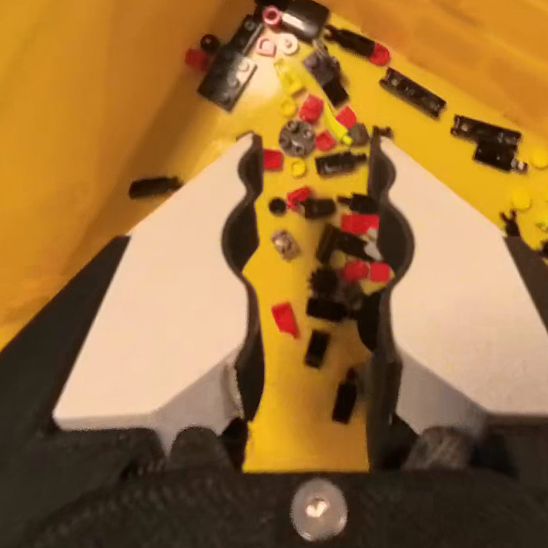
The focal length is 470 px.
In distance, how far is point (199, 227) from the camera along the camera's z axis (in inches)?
3.86

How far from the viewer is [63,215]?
197mm

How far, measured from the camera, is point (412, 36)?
0.532 ft

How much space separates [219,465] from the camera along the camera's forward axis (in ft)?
0.208

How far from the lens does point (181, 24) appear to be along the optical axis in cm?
17.8

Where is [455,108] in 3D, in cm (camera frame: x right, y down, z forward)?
(7.7, -7.1, 18.2)

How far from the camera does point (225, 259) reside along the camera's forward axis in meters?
0.091

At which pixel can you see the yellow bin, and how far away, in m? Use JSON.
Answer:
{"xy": [18, 115], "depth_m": 0.146}

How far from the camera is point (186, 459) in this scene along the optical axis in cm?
6.5

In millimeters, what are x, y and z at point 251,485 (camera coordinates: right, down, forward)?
(-2, 22, 58)

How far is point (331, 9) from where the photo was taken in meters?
0.181
